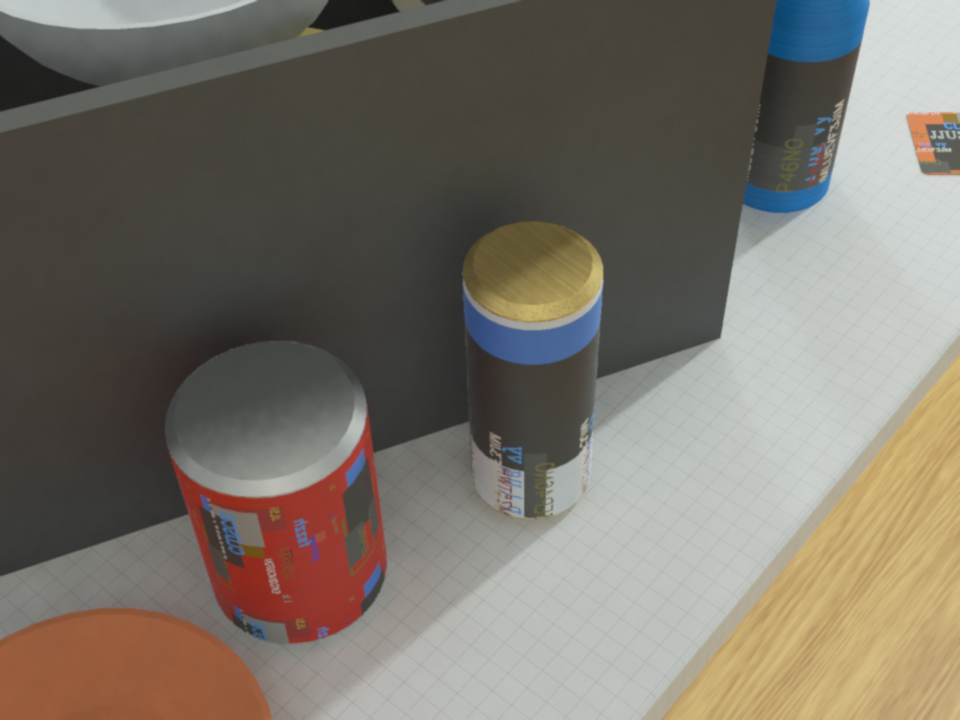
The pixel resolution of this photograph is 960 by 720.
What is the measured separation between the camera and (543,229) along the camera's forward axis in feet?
1.697

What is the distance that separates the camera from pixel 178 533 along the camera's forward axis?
589 millimetres

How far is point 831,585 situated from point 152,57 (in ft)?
3.897

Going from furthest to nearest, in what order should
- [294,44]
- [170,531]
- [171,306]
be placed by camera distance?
[170,531], [171,306], [294,44]

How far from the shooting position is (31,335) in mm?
490

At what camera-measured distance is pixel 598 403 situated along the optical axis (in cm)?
63.3

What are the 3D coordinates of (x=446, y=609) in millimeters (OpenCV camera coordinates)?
(-14, 104, 561)

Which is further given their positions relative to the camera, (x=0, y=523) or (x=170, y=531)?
(x=170, y=531)

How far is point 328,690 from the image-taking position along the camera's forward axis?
1.763ft

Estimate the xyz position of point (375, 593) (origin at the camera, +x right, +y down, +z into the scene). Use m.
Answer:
(-0.043, 0.097, 0.557)

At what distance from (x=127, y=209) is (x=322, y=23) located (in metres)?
0.308

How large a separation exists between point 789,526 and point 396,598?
173 millimetres

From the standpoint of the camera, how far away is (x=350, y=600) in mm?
540

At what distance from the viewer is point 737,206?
59.4 centimetres

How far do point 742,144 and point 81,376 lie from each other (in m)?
0.285

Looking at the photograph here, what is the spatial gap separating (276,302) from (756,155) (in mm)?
292

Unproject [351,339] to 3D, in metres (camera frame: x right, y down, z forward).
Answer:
(-0.053, -0.008, 0.557)

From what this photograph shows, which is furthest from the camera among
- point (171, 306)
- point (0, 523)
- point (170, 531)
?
point (170, 531)

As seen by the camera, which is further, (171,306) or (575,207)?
(575,207)

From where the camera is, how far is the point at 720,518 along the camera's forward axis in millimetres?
588

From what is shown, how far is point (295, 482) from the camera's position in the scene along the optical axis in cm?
47.2

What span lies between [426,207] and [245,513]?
0.137m

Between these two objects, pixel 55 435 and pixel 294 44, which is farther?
pixel 55 435
